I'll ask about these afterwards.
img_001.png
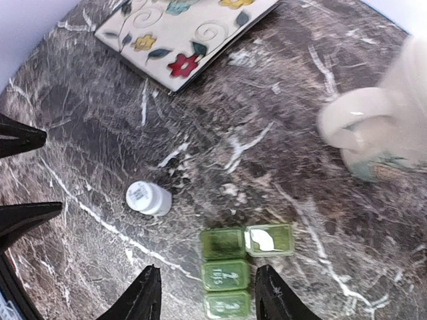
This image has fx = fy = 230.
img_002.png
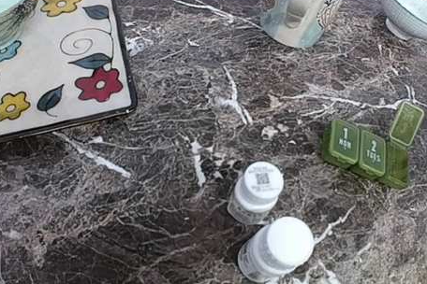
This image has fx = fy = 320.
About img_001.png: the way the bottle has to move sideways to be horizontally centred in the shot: right.
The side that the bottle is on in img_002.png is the right.
